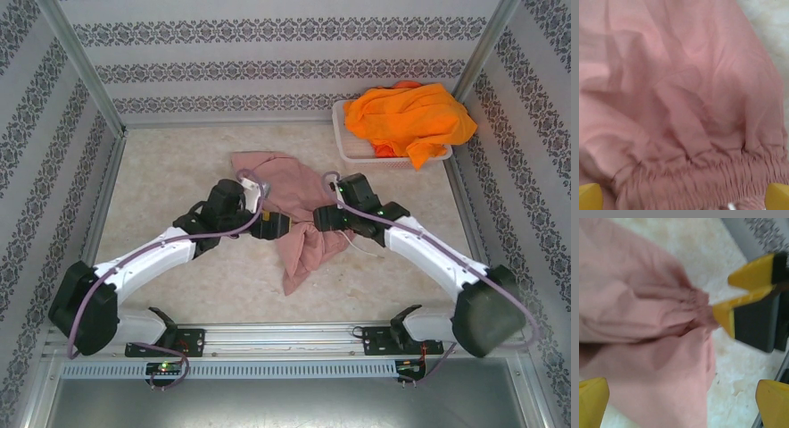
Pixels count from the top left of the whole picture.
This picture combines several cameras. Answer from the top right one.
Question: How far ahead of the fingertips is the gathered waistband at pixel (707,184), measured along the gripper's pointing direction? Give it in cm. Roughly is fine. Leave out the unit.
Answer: 3

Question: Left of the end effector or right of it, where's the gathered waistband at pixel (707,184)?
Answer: right

